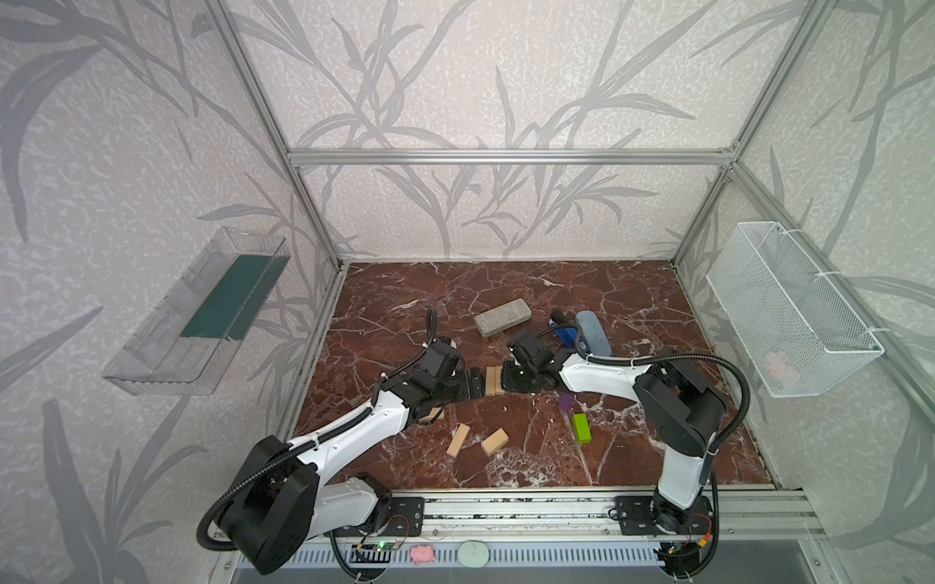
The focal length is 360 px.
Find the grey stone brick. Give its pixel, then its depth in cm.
(490, 322), 103.9 cm
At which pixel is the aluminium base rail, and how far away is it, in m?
(498, 517), 0.763 m
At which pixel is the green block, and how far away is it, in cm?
(581, 422), 86.9 cm
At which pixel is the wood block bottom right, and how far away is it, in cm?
(499, 437), 83.8 cm
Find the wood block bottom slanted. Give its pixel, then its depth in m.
(462, 430), 0.863 m
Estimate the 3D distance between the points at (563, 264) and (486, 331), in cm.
39.8
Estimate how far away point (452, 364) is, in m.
0.689
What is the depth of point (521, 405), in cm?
91.3
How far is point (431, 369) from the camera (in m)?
0.665
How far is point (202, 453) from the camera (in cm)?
71.6
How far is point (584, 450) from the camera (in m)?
0.842
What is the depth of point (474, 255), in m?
1.267
